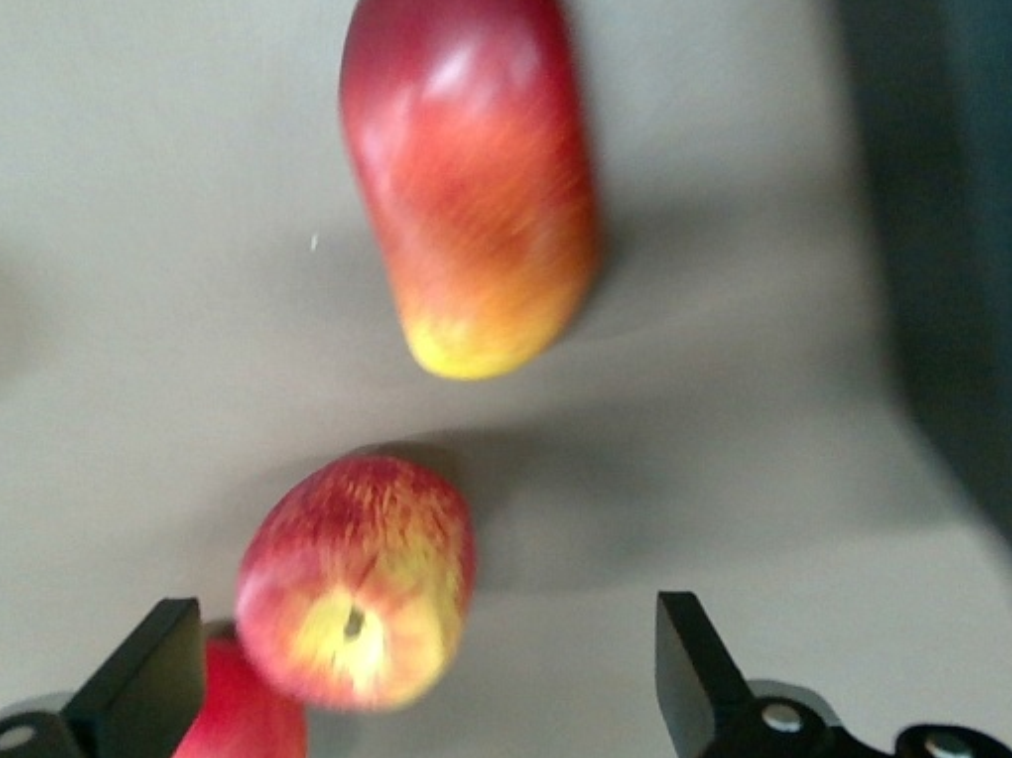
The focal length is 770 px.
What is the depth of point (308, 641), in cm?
21.9
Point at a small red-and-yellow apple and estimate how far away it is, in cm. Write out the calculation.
Position in the image: (358, 582)
Opposite edges: (354, 455), (354, 709)
Apparent size = 709 − 455 = 254 px
Real size ≈ 7.4 cm
Distance from the camera = focal length × real size ÷ apparent size = 770 × 7.4 ÷ 254 = 22.4 cm
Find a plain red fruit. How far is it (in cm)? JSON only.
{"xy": [249, 741], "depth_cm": 25.6}
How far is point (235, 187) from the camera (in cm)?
24.2
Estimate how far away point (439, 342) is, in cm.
20.8
